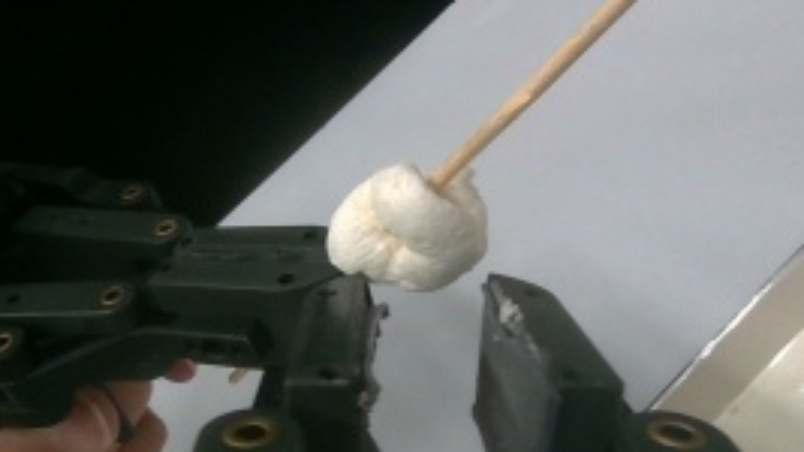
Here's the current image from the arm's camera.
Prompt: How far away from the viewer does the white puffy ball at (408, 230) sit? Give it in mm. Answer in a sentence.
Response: From where the picture was taken, the white puffy ball at (408, 230) is about 113 millimetres away.

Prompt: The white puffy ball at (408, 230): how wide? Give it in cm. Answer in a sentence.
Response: A gripper closing on the white puffy ball at (408, 230) needs an opening of about 3.0 centimetres.

